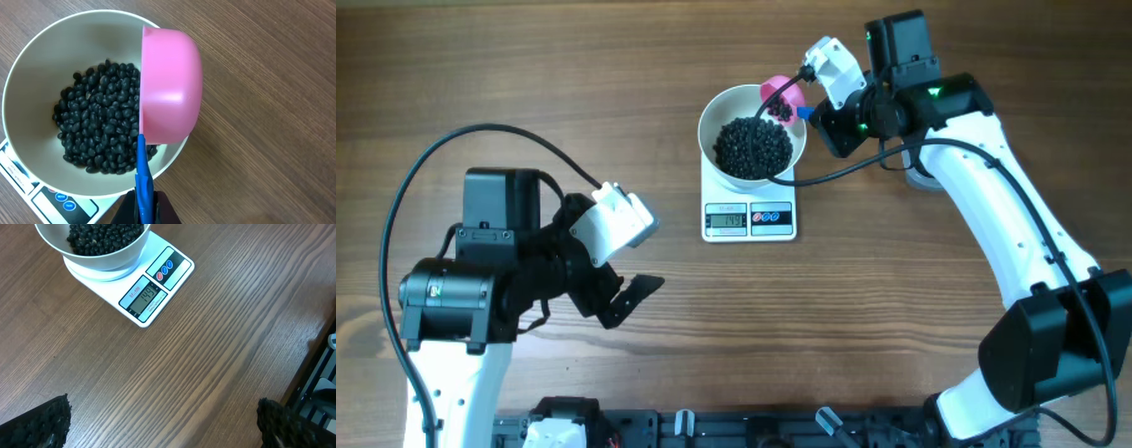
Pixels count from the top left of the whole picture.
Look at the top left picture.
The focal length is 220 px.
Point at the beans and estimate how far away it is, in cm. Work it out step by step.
Position in the image: (98, 116)
Endpoints: (92, 173), (98, 65)
Apparent span = sqrt((98 - 92)^2 + (173 - 65)^2) = 108 px
True span ≈ 12.0 cm
Depth = focal length * true span / apparent span = 220 * 12.0 / 108 = 24.4 cm
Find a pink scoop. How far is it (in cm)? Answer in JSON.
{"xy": [169, 88], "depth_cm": 12.3}
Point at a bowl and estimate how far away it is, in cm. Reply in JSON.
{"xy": [28, 74], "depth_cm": 20.8}
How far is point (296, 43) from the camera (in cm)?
29.2
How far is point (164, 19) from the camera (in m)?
0.311
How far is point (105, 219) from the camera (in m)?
0.264
